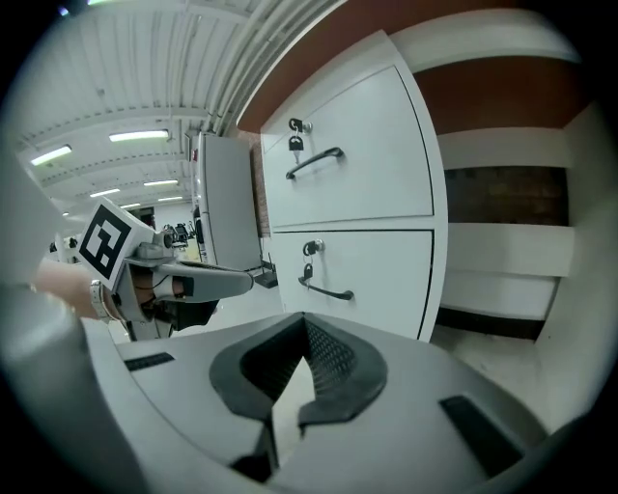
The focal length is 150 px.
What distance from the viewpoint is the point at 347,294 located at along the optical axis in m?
0.187

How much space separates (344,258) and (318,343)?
0.126 metres

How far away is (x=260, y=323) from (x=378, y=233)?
0.467 ft

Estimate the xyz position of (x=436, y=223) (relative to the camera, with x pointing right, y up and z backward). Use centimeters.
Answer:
(11.8, 1.6, -10.5)

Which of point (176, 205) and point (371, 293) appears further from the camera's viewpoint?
point (176, 205)

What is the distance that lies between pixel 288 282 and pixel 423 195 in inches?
11.38

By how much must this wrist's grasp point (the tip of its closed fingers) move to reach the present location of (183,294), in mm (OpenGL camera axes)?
(-109, 2, -4)

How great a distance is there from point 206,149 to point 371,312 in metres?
1.758

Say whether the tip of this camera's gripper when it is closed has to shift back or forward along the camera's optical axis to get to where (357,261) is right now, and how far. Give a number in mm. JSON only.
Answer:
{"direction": "forward", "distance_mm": 71}

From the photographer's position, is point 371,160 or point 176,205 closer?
point 371,160

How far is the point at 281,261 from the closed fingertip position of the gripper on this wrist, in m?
0.224

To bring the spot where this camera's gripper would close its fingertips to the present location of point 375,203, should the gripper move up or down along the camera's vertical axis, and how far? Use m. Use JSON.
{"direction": "up", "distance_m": 0.095}

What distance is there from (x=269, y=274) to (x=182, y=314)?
3.778 ft

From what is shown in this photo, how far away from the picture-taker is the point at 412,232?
0.123 meters

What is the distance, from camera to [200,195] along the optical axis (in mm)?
1224

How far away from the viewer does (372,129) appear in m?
0.129

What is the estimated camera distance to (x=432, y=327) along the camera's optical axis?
0.114m

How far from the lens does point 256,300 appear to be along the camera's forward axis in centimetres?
90.1

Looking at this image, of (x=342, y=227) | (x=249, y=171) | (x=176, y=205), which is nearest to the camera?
(x=342, y=227)

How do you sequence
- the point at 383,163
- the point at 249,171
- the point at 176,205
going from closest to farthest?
the point at 383,163
the point at 249,171
the point at 176,205

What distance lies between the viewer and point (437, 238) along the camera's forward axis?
0.349 feet

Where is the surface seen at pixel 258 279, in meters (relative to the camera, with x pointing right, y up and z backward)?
(-0.405, -0.323, -1.178)

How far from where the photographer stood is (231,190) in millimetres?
1356

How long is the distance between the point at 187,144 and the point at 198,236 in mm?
2332

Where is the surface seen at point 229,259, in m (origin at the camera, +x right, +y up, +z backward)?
(-0.787, -0.184, -1.386)

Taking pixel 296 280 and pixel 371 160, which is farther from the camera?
pixel 296 280

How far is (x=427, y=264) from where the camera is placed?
0.382ft
